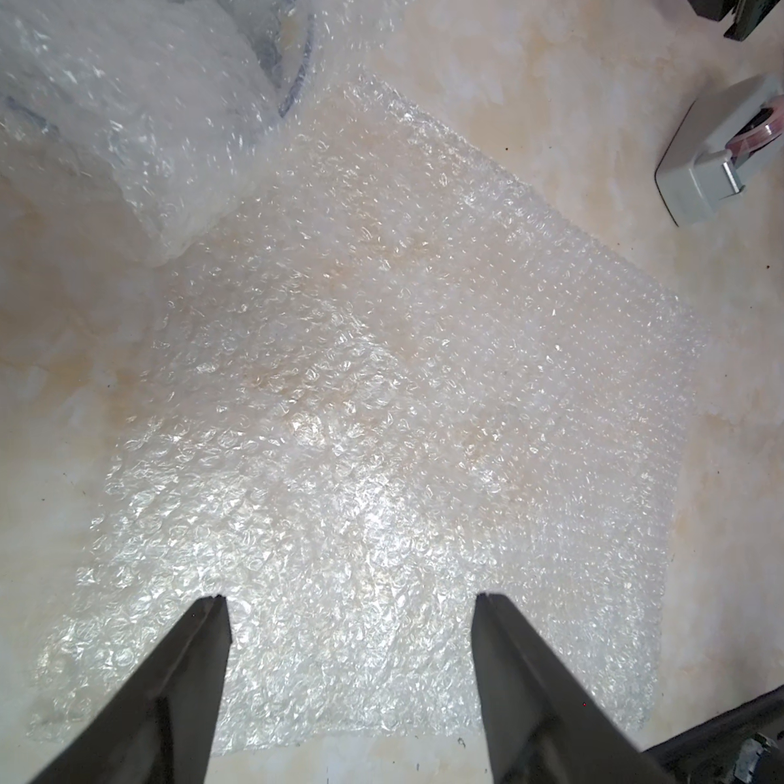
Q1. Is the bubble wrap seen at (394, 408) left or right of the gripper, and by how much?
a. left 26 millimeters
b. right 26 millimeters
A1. b

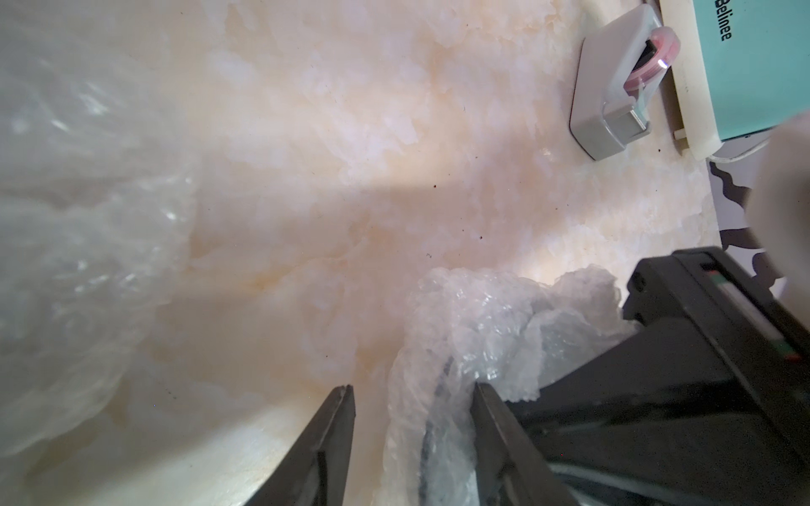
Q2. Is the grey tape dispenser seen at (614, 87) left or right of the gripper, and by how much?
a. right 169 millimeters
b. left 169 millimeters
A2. a

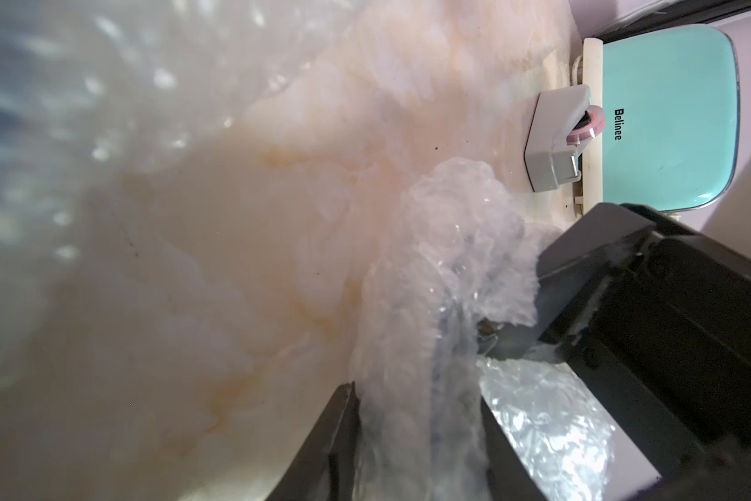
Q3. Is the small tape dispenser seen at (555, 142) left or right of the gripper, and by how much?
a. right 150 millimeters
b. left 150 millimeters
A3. a

